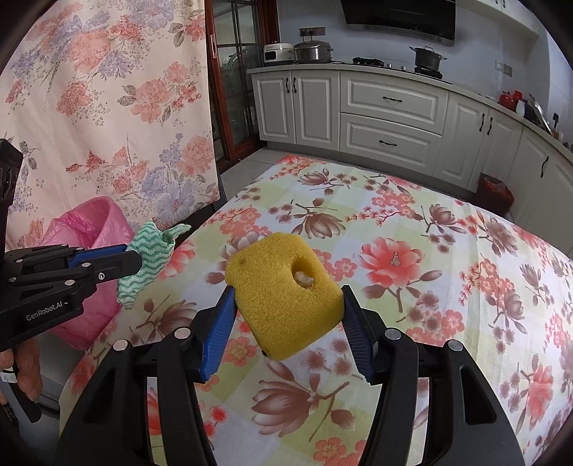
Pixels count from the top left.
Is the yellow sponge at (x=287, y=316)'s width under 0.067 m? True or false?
true

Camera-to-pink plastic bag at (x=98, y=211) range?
The camera is 0.287 m from the pink plastic bag at (x=98, y=211).

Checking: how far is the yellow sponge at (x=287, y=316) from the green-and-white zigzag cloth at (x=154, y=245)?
Approximately 0.113 m.

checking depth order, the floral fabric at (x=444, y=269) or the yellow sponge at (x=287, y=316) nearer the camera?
It looks like the yellow sponge is nearer.

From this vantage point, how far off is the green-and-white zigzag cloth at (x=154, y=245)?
0.145 m.

